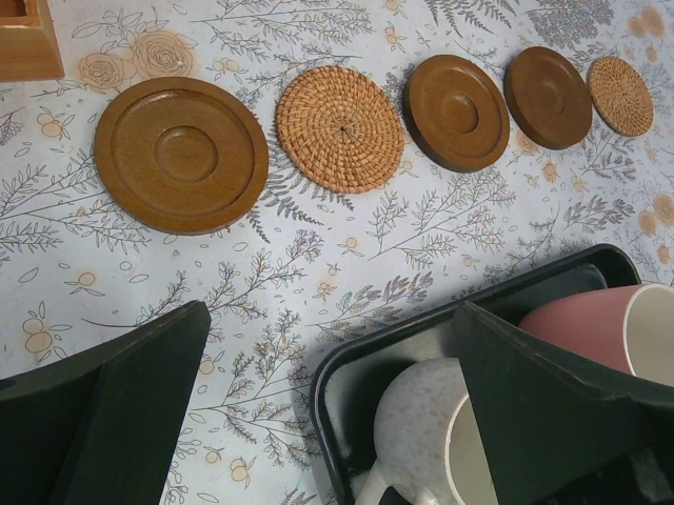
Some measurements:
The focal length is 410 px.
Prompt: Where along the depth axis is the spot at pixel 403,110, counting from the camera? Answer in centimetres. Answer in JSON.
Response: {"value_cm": 35.1}

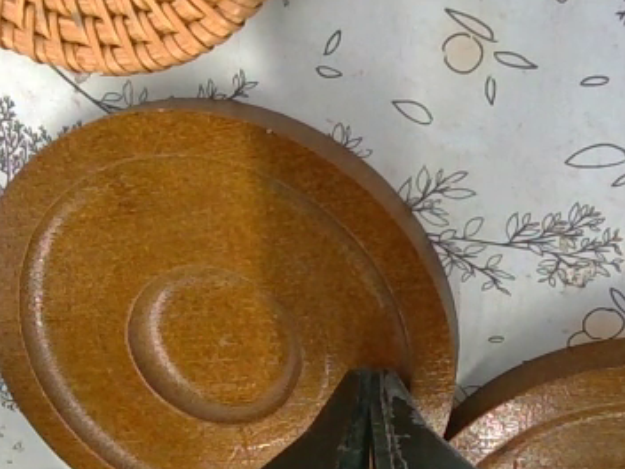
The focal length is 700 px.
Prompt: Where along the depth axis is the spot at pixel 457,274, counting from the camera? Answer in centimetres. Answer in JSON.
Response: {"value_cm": 14.5}

